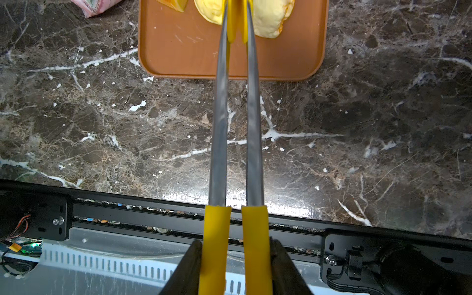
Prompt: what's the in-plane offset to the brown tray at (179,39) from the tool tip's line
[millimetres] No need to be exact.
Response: In the plane at right angles to the fingers, the tool must move to align with the brown tray at (179,39) by 85 millimetres left and 118 millimetres up.

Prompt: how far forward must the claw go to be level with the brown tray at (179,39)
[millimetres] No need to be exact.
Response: Along the tool axis, the brown tray at (179,39) sits beyond the tool tip by 233 millimetres.

